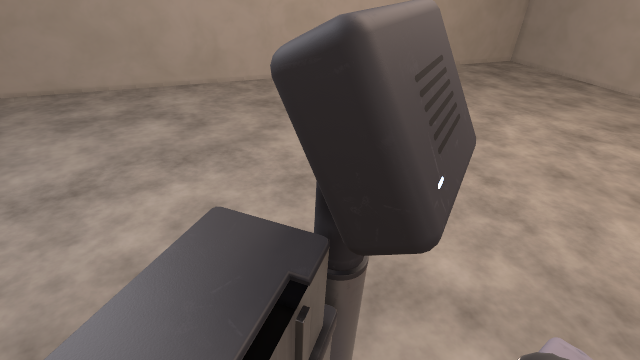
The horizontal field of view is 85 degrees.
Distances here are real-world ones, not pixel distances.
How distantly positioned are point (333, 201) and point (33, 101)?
333.8 centimetres

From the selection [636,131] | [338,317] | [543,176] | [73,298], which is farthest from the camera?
[636,131]

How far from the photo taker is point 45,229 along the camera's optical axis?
4.775 feet

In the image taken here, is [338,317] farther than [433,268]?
No

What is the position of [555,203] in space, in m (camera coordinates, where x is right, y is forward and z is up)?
(1.206, 1.806, -0.120)

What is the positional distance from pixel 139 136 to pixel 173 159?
16.46 inches

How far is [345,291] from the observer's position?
293 mm

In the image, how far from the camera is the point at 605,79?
12.304 ft

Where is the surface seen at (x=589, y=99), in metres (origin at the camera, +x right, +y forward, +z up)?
(2.583, 3.382, 0.772)

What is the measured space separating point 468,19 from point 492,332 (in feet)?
12.975

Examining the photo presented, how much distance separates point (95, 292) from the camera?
120.0 centimetres

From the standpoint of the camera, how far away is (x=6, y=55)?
100.95 inches

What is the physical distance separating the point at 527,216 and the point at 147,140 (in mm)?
2169

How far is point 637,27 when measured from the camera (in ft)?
11.249

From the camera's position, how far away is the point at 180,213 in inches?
62.54

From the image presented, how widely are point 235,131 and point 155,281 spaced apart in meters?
2.266

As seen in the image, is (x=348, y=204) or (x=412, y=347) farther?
(x=412, y=347)

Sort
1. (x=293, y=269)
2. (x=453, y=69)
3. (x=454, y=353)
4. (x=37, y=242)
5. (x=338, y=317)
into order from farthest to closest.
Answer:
(x=37, y=242), (x=454, y=353), (x=338, y=317), (x=453, y=69), (x=293, y=269)

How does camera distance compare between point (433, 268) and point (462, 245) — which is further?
point (462, 245)

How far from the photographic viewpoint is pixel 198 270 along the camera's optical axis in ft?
0.638

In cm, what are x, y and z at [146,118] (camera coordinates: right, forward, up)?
(-122.1, 248.3, 43.3)

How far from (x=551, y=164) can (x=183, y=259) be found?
8.167 ft

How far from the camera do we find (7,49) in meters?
2.550
